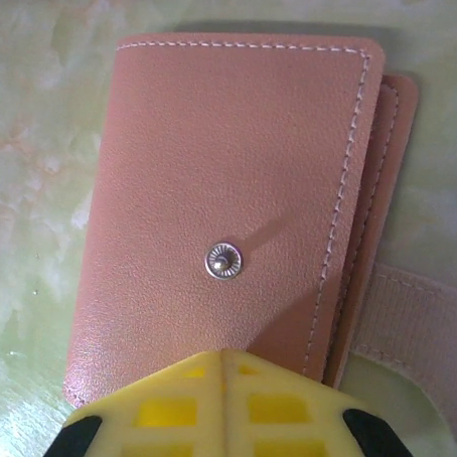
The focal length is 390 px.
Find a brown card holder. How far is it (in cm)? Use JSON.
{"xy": [239, 142], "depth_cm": 9.1}
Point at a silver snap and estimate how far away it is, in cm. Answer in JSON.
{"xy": [223, 260], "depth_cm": 9.2}
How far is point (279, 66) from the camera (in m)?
0.088
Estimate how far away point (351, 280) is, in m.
0.088
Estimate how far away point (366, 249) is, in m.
0.087
